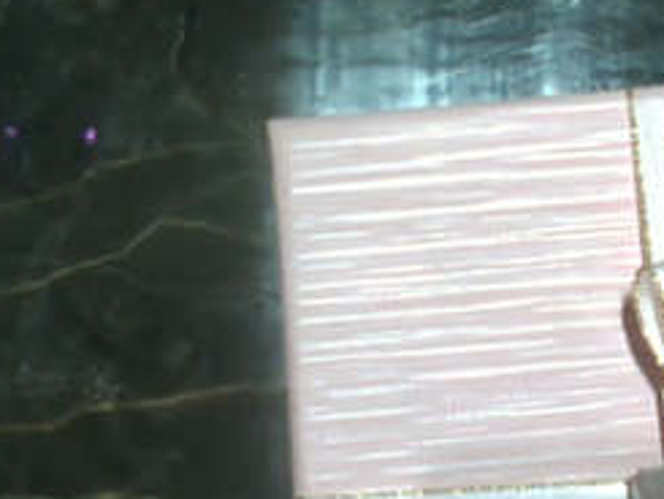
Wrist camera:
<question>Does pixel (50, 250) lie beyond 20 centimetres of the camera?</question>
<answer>Yes</answer>
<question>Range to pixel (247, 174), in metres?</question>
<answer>0.345 metres</answer>
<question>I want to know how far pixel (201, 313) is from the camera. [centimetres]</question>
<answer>34.4 centimetres</answer>
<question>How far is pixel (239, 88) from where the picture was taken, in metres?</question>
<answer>0.348 metres</answer>
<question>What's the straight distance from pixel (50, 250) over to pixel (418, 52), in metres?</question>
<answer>0.115 metres</answer>
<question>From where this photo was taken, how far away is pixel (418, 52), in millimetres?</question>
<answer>341 millimetres</answer>
